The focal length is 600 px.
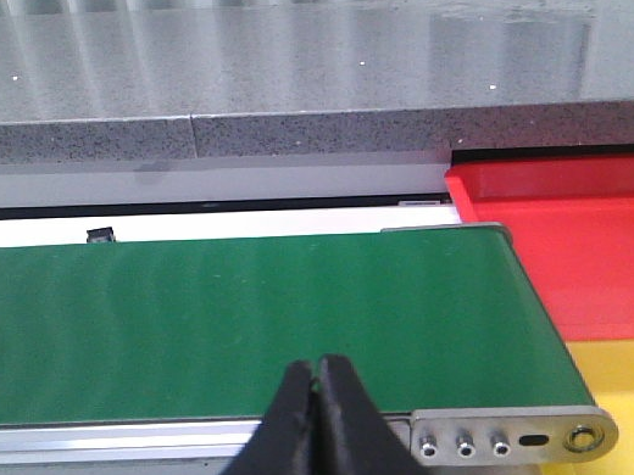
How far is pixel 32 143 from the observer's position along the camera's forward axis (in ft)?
1.715

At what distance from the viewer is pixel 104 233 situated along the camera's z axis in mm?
504

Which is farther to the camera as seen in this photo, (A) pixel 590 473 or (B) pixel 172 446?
(A) pixel 590 473

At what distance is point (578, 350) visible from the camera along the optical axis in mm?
329

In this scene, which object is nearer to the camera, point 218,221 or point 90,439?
point 90,439

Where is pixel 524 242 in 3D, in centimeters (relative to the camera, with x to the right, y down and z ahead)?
(16.5, 0.4, 47.8)

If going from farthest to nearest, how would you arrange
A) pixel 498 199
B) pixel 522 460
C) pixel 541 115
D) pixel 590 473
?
pixel 498 199
pixel 541 115
pixel 590 473
pixel 522 460

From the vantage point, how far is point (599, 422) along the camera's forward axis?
0.235 meters

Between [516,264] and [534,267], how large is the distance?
12.5cm

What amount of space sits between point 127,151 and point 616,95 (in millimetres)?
409

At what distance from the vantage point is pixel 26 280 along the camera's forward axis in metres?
0.343

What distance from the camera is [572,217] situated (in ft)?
1.668

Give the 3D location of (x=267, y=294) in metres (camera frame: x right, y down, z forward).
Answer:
(-0.026, 0.030, 0.319)

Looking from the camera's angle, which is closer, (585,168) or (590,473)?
(590,473)

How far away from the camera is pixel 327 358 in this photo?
0.373ft

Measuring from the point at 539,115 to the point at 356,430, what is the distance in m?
0.459

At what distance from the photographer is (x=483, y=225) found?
368mm

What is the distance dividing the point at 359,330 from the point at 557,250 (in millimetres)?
245

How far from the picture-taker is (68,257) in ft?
1.188

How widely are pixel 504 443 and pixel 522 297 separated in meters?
0.090

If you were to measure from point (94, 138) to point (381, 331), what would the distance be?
0.346m

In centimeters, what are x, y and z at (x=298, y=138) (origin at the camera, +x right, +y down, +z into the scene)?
(-1.6, -8.5, 51.1)

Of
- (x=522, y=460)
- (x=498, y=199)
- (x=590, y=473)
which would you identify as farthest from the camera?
(x=498, y=199)
